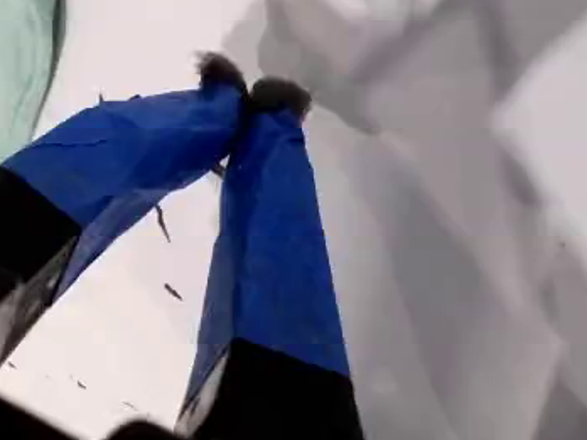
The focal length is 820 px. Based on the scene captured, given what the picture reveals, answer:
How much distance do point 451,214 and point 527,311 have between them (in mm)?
24

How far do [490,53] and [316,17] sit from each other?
3.8 cm

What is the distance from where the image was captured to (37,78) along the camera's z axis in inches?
8.73

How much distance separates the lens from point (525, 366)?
0.17m

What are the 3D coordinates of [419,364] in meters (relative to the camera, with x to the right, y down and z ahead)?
(0.028, 0.032, 0.188)

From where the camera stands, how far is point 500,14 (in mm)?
153

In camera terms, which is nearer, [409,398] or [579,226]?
[579,226]

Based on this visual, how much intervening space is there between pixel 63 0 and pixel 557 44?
12.7cm

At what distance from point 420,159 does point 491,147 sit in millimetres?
15

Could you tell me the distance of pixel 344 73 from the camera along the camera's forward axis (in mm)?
174

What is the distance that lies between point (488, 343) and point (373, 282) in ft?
0.09

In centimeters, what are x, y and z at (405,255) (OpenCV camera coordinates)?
(2.4, 0.8, 18.1)

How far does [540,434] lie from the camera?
0.575 feet

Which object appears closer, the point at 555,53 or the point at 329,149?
the point at 555,53

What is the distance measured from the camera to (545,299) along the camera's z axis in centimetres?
16.6

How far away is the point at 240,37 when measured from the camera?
185mm

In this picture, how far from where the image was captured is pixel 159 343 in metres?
0.24

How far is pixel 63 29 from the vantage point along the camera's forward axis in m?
0.21

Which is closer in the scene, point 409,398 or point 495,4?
point 495,4

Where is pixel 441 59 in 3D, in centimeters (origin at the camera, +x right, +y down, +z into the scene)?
(2.9, -3.1, 16.2)

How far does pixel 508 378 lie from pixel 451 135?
52mm
